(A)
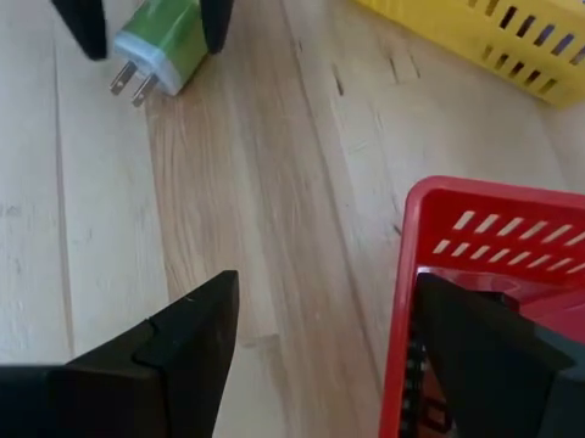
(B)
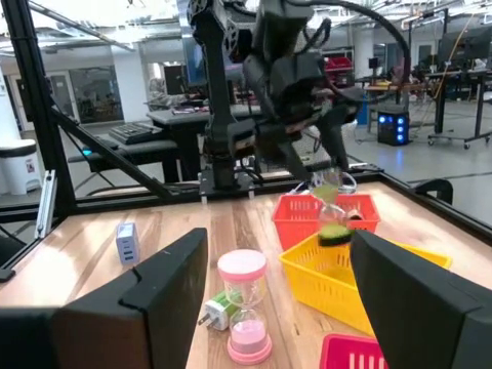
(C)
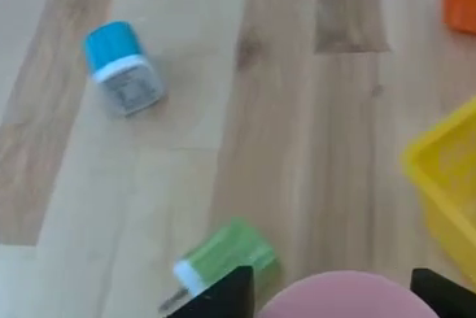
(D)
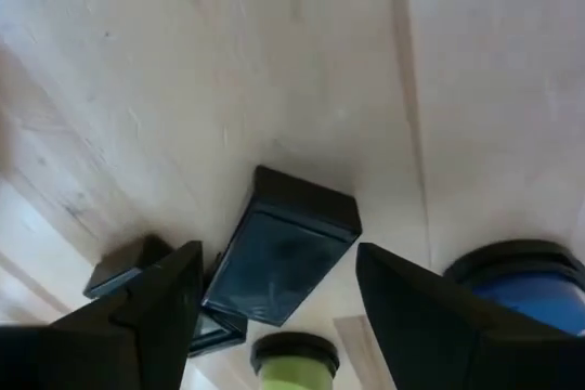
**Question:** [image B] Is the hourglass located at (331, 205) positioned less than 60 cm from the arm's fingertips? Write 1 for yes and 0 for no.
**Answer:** 1

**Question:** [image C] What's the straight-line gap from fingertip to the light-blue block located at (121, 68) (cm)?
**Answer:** Measured at the fingertips, my distance to the light-blue block located at (121, 68) is 16.2 cm.

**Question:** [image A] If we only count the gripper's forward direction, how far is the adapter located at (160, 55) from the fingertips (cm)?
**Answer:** In the gripper's forward direction, the gap from the tips to the adapter located at (160, 55) measures 8.5 cm.

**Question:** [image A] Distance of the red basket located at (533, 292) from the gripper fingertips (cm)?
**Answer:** Measured at the fingertips, my distance to the red basket located at (533, 292) is 9.5 cm.

